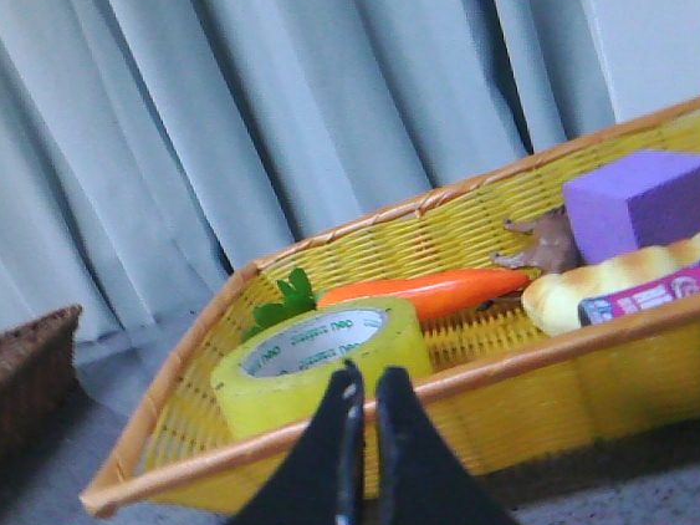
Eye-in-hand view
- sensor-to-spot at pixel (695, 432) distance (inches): 9.6
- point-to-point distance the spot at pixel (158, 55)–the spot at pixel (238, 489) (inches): 18.6
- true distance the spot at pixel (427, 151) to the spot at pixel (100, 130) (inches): 13.3
